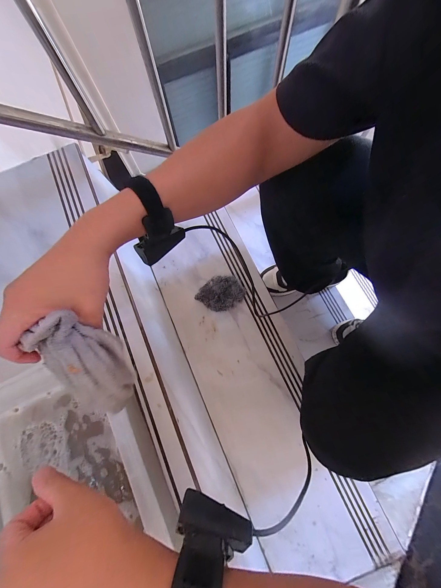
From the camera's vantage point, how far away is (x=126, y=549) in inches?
6.66

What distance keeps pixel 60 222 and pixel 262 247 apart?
0.603 metres

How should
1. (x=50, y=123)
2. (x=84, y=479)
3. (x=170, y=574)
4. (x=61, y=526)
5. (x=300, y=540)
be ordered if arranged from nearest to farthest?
(x=170, y=574)
(x=61, y=526)
(x=84, y=479)
(x=50, y=123)
(x=300, y=540)

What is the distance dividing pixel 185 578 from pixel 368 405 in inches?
12.50

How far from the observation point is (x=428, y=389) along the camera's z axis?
31.9 cm

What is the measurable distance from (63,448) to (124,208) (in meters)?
0.335

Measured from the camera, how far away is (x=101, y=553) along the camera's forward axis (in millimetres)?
167

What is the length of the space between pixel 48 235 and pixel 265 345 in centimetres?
54.7

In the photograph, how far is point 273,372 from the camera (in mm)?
530

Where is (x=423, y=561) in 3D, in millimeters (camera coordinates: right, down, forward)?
(398, 525, 427)

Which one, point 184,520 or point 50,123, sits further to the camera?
point 50,123

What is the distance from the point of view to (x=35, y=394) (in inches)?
12.60

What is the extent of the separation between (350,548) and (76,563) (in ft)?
1.904

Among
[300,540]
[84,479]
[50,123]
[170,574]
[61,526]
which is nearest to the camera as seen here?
[170,574]

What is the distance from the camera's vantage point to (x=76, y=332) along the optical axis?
226 mm

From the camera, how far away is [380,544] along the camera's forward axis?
45.2 centimetres

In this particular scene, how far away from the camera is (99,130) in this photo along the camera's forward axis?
0.423m

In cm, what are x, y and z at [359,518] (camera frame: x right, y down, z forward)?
(30.4, 49.0, 47.5)

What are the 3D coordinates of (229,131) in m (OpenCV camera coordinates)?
(0.010, -0.184, 0.246)

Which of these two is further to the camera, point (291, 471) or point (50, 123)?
point (291, 471)

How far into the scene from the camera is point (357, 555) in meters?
0.450

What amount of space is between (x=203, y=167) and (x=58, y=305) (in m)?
0.217

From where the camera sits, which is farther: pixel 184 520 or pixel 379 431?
pixel 379 431
